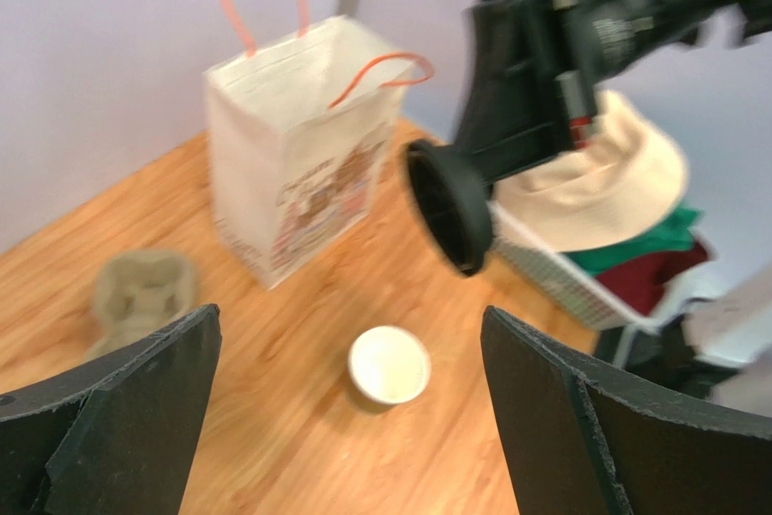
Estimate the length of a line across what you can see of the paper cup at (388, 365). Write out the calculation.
Physical size ≈ 9.0 cm
Opposite edges: (348, 365), (429, 365)
Size in pixels = 429 - 348 = 81 px
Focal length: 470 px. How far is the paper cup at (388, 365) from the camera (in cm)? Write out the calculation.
Depth = focal length * physical size / size in pixels = 470 * 9.0 / 81 = 52.2 cm
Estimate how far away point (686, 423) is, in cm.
6.1
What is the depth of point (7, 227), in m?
0.567
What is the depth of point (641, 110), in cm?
72.4
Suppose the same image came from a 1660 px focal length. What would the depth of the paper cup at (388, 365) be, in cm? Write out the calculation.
Depth = focal length * physical size / size in pixels = 1660 * 9.0 / 81 = 184.4 cm
